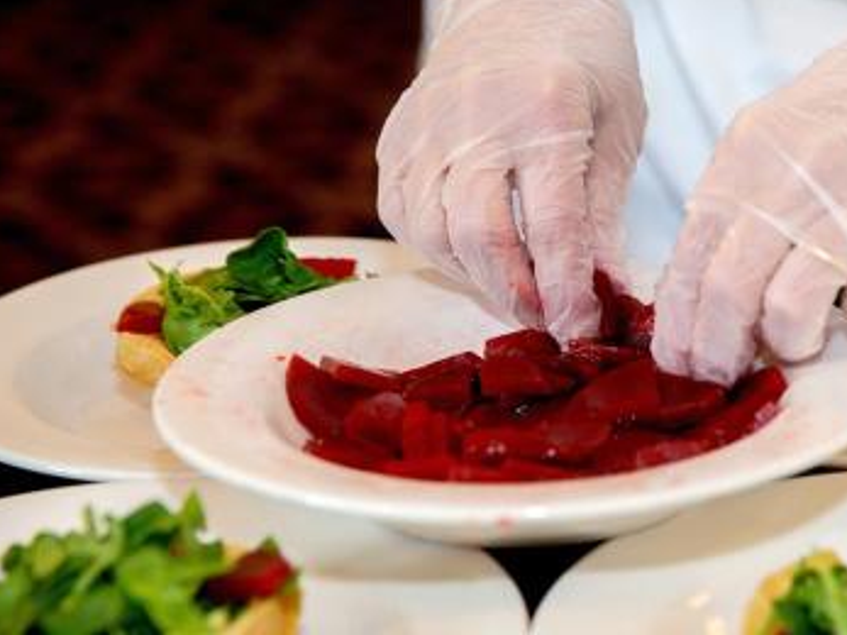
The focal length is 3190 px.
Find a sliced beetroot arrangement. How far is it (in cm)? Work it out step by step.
Pixel: (526, 406)
Opposite edges: (296, 416), (779, 396)
Size in pixels = sqrt((779 - 296)^2 + (416 - 396)^2) = 483 px
Physical size ≈ 17.4 cm
Distance from the camera = focal length * physical size / size in pixels = 3190 * 17.4 / 483 = 114.9 cm
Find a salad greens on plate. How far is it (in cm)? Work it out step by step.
Pixel: (233, 289)
Opposite edges: (162, 321), (340, 277)
Size in pixels = sqrt((340 - 162)^2 + (321 - 277)^2) = 183 px
Physical size ≈ 7.6 cm
Distance from the camera = focal length * physical size / size in pixels = 3190 * 7.6 / 183 = 132.5 cm
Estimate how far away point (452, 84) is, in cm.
128.7
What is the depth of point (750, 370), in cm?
118.8
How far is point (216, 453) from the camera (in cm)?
107.2
